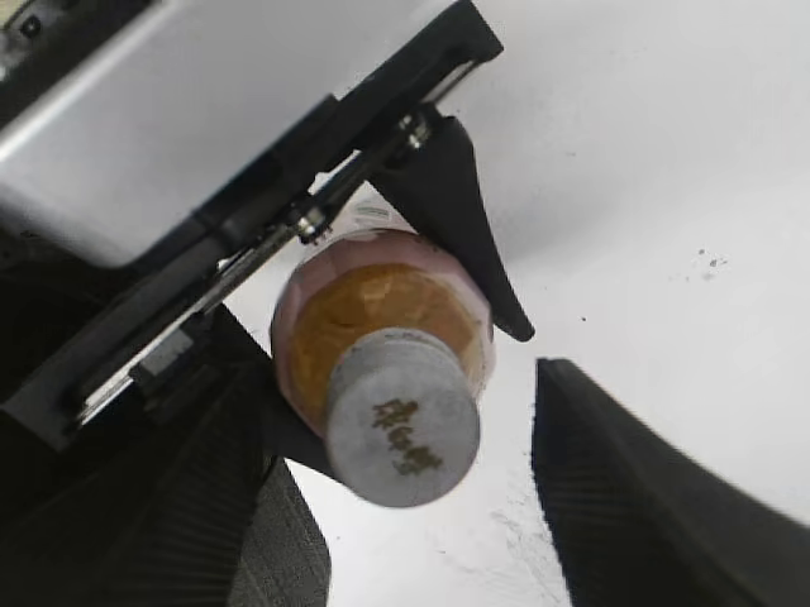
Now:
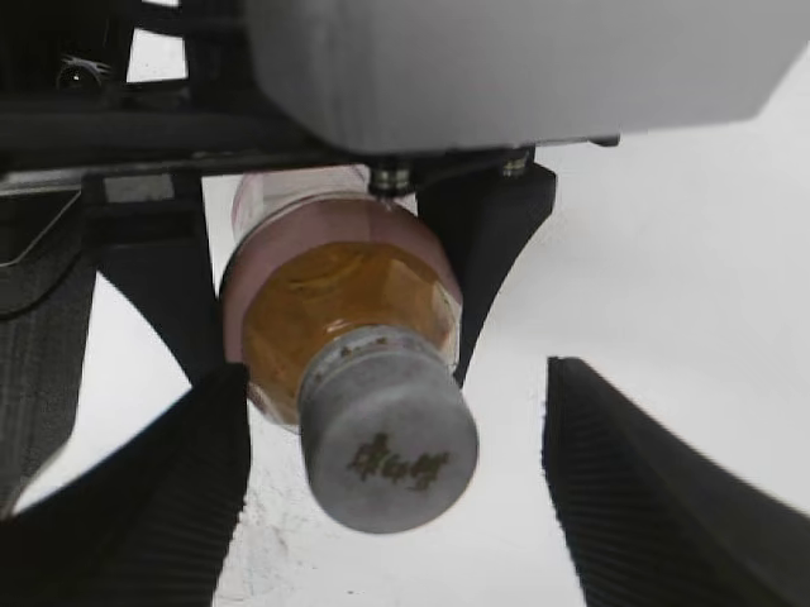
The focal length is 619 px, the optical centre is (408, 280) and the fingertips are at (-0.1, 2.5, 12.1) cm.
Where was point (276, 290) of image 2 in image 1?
[296, 357]
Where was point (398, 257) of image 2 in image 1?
[364, 274]
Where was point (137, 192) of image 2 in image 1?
[167, 356]
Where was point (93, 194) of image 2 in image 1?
[141, 377]
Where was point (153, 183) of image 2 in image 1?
[173, 342]
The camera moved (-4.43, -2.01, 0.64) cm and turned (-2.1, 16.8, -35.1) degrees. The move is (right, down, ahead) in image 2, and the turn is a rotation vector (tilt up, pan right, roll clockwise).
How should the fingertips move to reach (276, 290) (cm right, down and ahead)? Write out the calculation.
Match in image 1: (296, 357)
Lens distortion: small
Without the rotation = (296, 357) rotated by (2.1, -16.8, 35.1) degrees = (83, 198)
Disparity in x = 83 - 276 = -193 px
Pixels from centre = 83 - 408 = -325 px
Depth = (focal length * move right - pixels from centre * move ahead) / disparity = (619 * (-4.43) - (-325) * 0.64) / (-193) = (-2742.17 - (-208)) / (-193) = -2534.17 / (-193) = 13.1 cm
Right of the camera = (x - centre x) * depth / focal length = (276 - 408) * 13.1 / 619 = -2.8 cm
Down from the camera = (y - centre y) * depth / focal length = (290 - 280) * 13.1 / 619 = 0.2 cm
From the fingertips = (right, down, depth) - fingertips = (-2.8, 0.2, 13.1) - (-0.1, 2.5, 12.1) = (-2.7, -2.3, 1.0) cm
Between the fingers? no
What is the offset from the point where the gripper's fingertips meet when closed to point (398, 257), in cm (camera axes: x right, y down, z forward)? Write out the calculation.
Match in image 1: (364, 274)
Lens distortion: small
Without the rotation = (364, 274) rotated by (2.1, -16.8, 35.1) degrees = (203, 169)
Disparity in x = 203 - 398 = -195 px
Pixels from centre = 203 - 408 = -205 px
Depth = (focal length * move right - pixels from centre * move ahead) / disparity = (619 * (-4.43) - (-205) * 0.64) / (-195) = (-2742.17 - (-131.2)) / (-195) = -2610.97 / (-195) = 13.4 cm
Right of the camera = (x - centre x) * depth / focal length = (398 - 408) * 13.4 / 619 = -0.2 cm
Down from the camera = (y - centre y) * depth / focal length = (257 - 280) * 13.4 / 619 = -0.5 cm
From the fingertips = (right, down, depth) - fingertips = (-0.2, -0.5, 13.4) - (-0.1, 2.5, 12.1) = (-0.1, -3.0, 1.3) cm
Between the fingers? no
